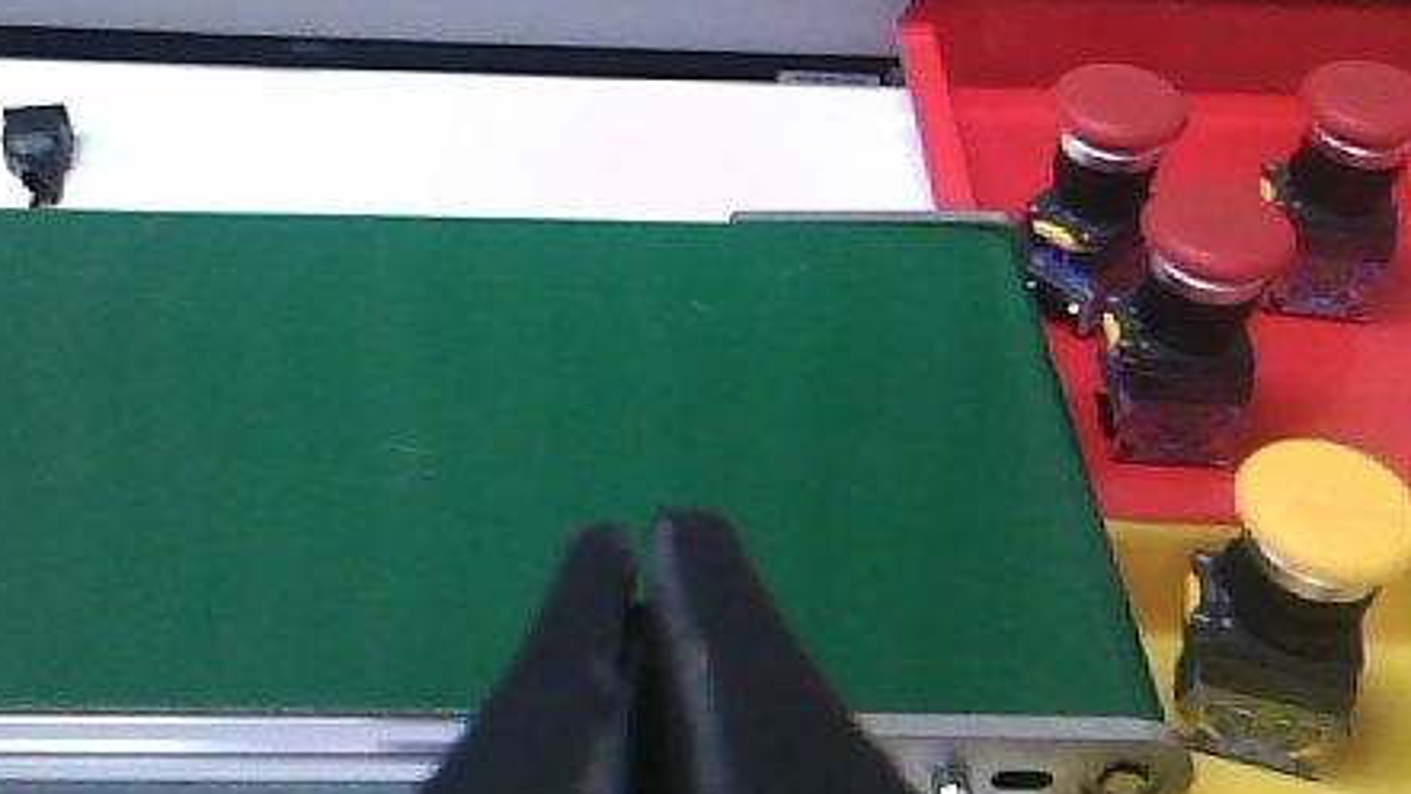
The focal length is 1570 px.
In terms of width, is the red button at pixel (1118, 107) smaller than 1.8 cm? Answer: No.
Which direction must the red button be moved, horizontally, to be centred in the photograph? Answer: left
